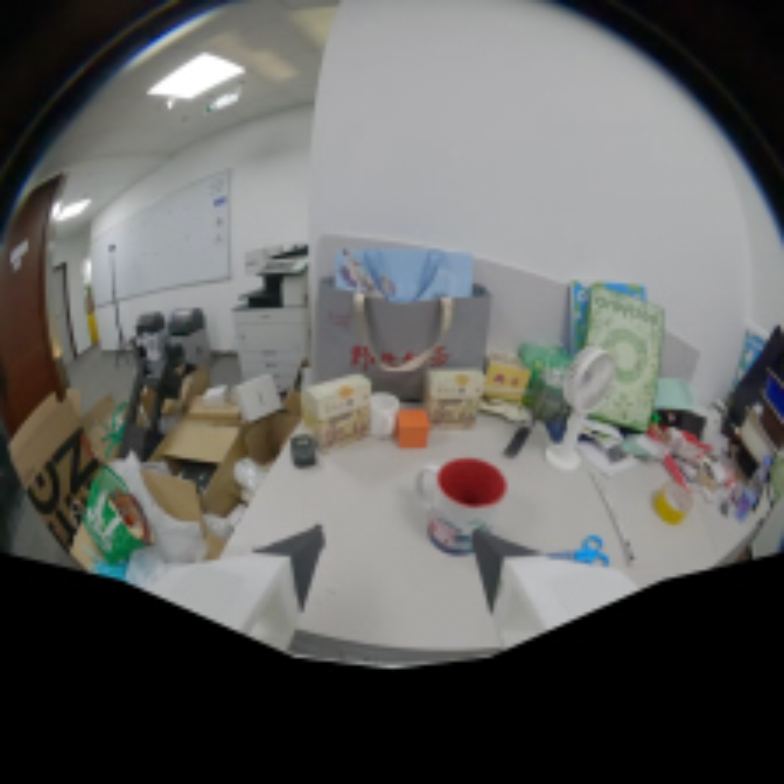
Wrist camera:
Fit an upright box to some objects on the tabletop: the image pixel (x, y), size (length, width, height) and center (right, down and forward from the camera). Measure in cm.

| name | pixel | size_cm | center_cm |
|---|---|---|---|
| red and white mug | [460, 498] | [13.5, 9.1, 9.2] | [7.0, 13.3, 35.7] |

